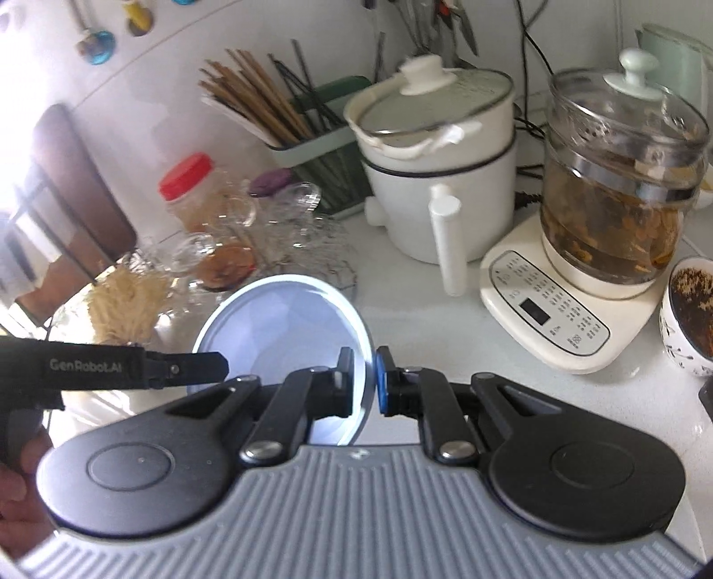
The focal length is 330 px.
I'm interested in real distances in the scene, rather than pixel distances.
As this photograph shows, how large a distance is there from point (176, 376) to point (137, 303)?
274 millimetres

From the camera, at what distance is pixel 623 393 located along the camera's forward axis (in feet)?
0.715

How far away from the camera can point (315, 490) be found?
0.148 ft

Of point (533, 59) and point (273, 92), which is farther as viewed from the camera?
point (533, 59)

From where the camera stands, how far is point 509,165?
0.963ft

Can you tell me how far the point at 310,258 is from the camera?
33.5 cm

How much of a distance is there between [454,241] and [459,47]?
0.991 ft

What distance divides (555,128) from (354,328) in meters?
0.223

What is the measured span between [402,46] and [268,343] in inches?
17.14

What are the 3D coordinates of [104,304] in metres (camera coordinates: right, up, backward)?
(-0.345, -0.042, -0.345)

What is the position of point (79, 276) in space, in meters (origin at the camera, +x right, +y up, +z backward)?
(-0.476, -0.006, -0.409)

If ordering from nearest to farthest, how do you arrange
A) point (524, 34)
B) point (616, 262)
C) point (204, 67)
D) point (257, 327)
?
point (257, 327) < point (616, 262) < point (204, 67) < point (524, 34)

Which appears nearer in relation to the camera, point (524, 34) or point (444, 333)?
point (444, 333)

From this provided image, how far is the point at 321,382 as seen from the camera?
3.83 inches

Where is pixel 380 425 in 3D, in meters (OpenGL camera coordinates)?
(0.019, -0.141, -0.280)

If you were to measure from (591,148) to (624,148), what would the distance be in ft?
0.090

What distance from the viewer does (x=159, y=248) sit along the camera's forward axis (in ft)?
1.714

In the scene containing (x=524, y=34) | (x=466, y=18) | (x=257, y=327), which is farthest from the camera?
(x=524, y=34)

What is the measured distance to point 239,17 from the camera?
336mm

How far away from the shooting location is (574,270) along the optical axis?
0.257 meters

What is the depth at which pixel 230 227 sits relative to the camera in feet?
1.080

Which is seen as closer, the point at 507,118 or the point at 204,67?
the point at 507,118

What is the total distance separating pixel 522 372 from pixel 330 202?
337mm
